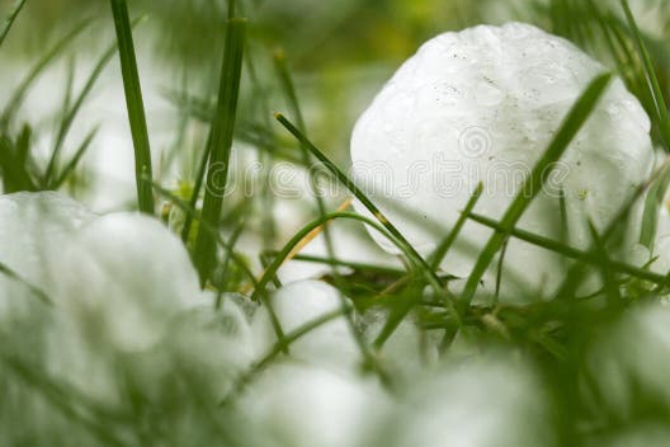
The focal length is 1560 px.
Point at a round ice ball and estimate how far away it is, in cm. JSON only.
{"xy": [498, 145], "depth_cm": 16.1}
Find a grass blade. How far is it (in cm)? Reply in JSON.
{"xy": [532, 187], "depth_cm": 15.0}
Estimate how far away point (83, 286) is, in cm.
13.5
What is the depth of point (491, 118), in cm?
16.3
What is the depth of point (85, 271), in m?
0.136
